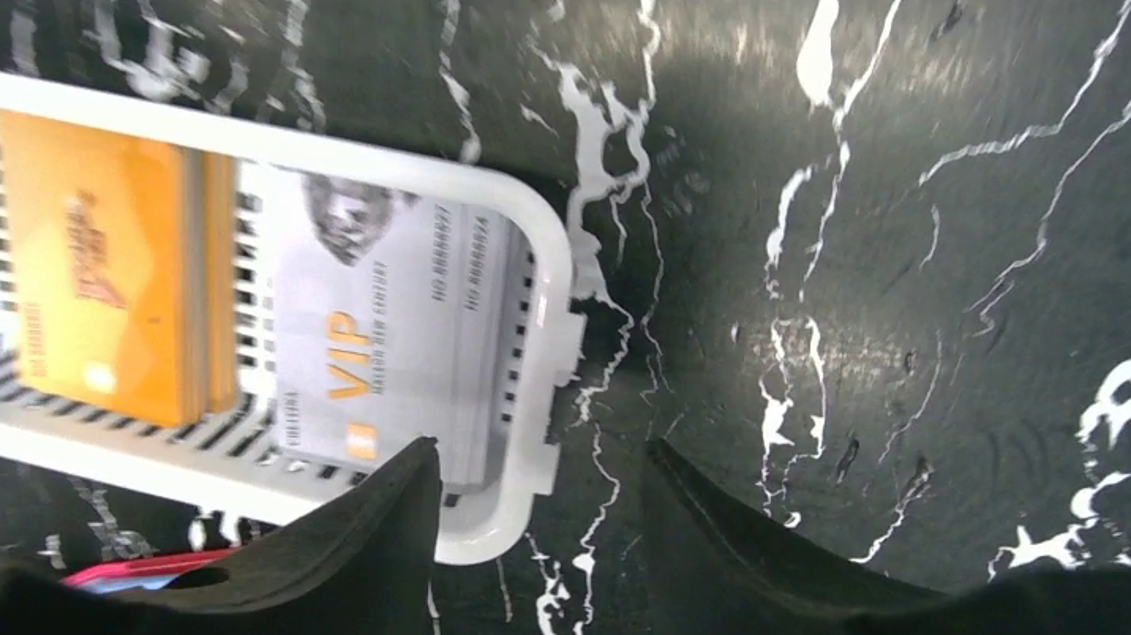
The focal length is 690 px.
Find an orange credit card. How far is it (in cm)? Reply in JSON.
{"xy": [95, 182], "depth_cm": 18.5}
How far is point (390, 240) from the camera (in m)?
0.18
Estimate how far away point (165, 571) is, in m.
0.26
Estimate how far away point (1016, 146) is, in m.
0.17
